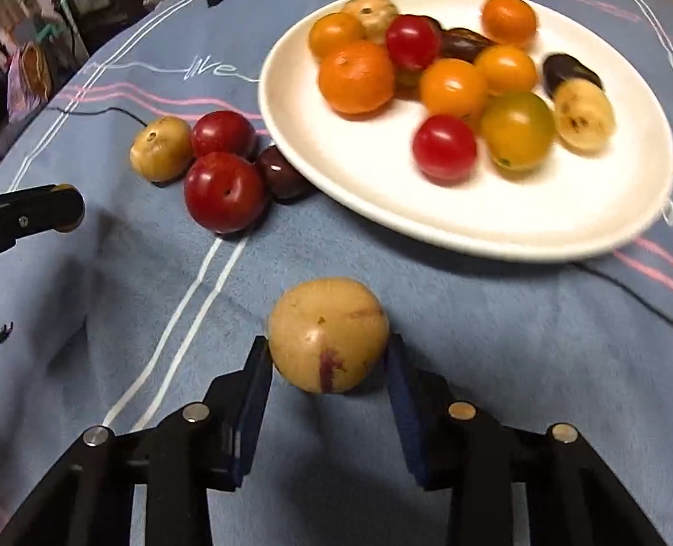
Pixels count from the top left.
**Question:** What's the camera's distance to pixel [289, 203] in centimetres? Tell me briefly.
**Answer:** Close to 18.0 cm.

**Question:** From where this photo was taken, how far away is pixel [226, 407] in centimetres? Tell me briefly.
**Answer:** About 8.2 cm.

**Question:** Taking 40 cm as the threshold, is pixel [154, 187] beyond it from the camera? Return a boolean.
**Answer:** False

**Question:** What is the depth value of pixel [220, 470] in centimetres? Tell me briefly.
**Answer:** 6.5 cm, roughly.

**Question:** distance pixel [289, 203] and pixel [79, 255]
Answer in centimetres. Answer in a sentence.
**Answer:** It comes to 14.8 cm.

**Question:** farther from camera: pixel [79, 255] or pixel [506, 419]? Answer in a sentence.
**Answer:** My answer is pixel [79, 255].

